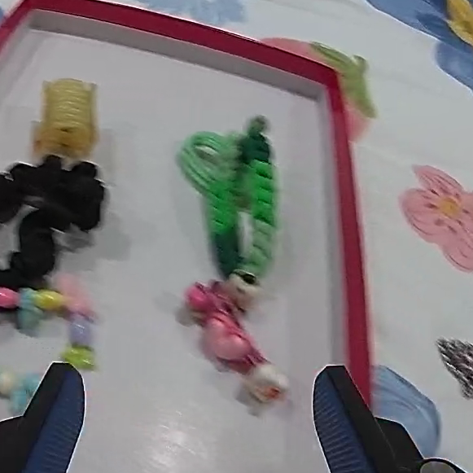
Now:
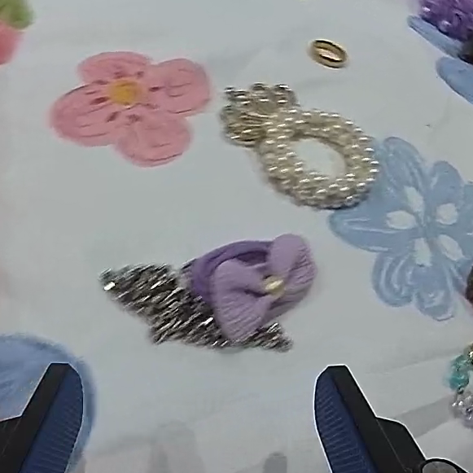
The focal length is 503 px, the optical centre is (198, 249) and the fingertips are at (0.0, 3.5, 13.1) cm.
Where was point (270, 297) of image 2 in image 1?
out of view
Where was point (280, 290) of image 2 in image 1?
out of view
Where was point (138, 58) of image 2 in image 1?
[454, 182]
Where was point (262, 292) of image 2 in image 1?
out of view
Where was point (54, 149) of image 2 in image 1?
[404, 232]
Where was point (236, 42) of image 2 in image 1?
out of view
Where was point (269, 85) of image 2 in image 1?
out of view
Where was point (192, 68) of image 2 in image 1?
out of view
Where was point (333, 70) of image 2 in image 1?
out of view
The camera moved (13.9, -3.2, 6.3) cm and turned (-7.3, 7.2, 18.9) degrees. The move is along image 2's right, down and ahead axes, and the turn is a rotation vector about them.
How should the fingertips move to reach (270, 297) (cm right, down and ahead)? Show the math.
In image 1: out of view, so can't triangulate
Estimated depth ≈ 18.6 cm
Right of the camera = (x - centre x) * depth / focal length = (270 - 198) * 18.6 / 503 = 2.7 cm
Down from the camera = (y - centre y) * depth / focal length = (297 - 249) * 18.6 / 503 = 1.8 cm
Offset = (right, down, depth) - fingertips = (2.7, 1.8, 18.6) - (0.0, 3.5, 13.1) = (2.7, -1.7, 5.5) cm
If I closed now, would that point be between the fingertips? no
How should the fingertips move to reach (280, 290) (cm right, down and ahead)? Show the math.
In image 1: out of view, so can't triangulate
Estimated depth ≈ 18.8 cm
Right of the camera = (x - centre x) * depth / focal length = (280 - 198) * 18.8 / 503 = 3.1 cm
Down from the camera = (y - centre y) * depth / focal length = (290 - 249) * 18.8 / 503 = 1.5 cm
Offset = (right, down, depth) - fingertips = (3.1, 1.5, 18.8) - (0.0, 3.5, 13.1) = (3.1, -2.0, 5.7) cm
If I closed now, would that point be between the fingertips? no
